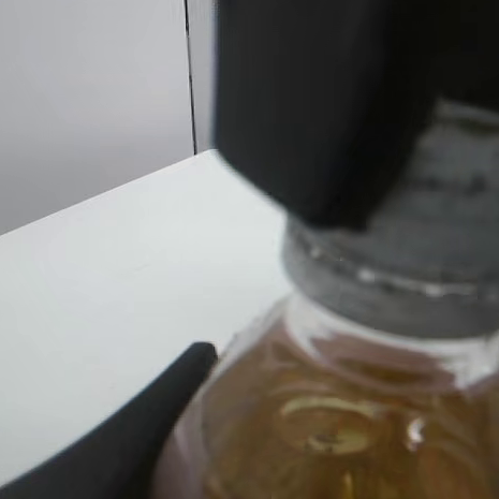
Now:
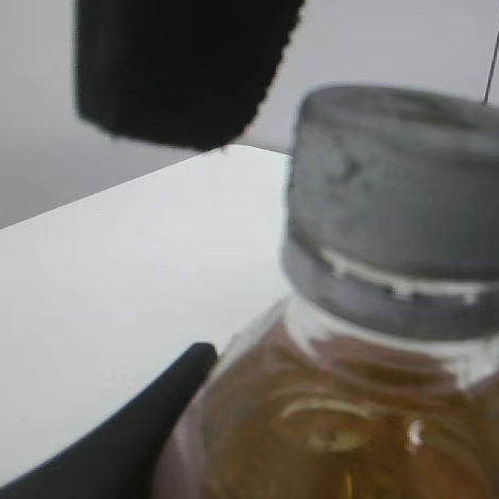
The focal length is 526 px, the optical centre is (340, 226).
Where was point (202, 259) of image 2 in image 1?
[198, 261]
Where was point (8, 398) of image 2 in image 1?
[3, 406]
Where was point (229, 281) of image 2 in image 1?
[225, 283]
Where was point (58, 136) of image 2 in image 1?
[52, 142]
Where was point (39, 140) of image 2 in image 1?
[32, 145]
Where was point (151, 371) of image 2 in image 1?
[148, 376]
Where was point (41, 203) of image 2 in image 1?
[36, 209]
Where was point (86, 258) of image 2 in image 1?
[81, 263]
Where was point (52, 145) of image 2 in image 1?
[45, 150]
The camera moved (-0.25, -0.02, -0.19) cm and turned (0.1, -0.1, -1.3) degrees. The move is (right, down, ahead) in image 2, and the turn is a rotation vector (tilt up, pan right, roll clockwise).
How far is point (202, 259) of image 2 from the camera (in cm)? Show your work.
In image 1: (198, 261)
Lens distortion: small
Without the rotation = (198, 261) rotated by (-0.1, 0.1, 1.3) degrees = (198, 259)
Shift in x = 198 - 202 = -4 px, too small to triangulate
Estimated depth ~ 42.4 cm
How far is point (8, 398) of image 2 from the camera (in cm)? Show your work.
In image 1: (3, 406)
Lens distortion: small
Without the rotation = (3, 406) rotated by (-0.1, 0.1, 1.3) degrees = (0, 399)
Shift in x = 0 - 8 = -8 px, too small to triangulate
Estimated depth ~ 26.7 cm
